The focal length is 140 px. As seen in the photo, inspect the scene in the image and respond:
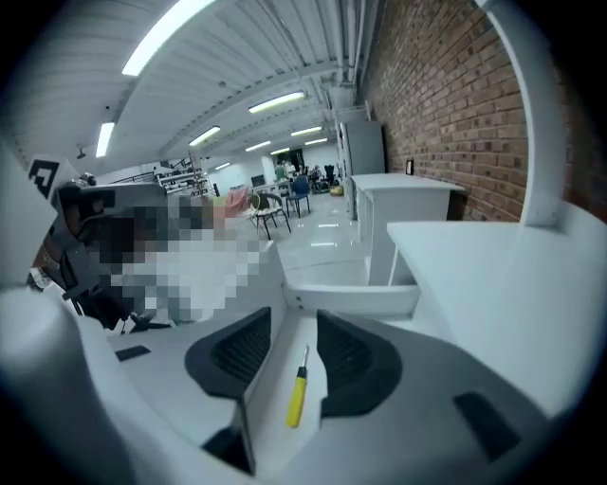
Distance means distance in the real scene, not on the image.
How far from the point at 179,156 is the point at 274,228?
4.455 metres

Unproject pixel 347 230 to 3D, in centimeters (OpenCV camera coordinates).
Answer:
(75.2, -13.7, 201.1)

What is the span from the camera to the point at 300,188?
9.742ft

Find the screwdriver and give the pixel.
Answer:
[298,398]

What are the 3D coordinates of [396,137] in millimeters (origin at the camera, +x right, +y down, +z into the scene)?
(1195, -1212, 1275)

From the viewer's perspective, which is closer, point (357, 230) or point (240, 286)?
point (240, 286)

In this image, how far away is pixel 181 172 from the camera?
3.648 meters

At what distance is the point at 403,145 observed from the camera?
1171 millimetres

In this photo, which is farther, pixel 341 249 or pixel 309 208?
pixel 309 208

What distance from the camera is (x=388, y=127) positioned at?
1425mm

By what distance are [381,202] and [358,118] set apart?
2.653 meters

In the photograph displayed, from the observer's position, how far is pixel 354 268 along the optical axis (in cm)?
126.5

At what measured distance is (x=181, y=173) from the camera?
11.933 feet

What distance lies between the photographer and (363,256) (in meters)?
1.389

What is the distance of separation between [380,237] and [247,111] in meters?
4.056

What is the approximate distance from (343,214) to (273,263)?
102.30 inches

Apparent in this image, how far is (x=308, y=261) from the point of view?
1502 mm

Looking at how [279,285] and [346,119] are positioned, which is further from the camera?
[346,119]
